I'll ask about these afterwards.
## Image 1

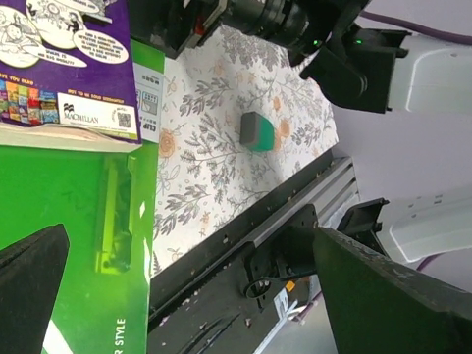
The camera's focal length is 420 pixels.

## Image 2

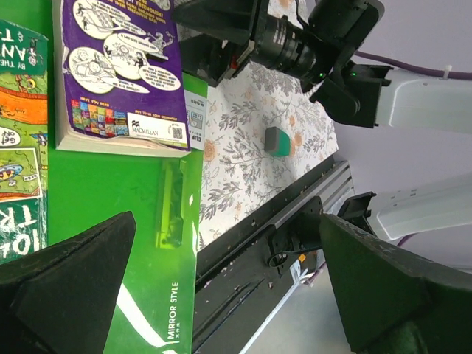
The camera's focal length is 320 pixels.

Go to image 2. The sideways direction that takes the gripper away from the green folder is right.
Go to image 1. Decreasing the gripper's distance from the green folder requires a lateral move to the left.
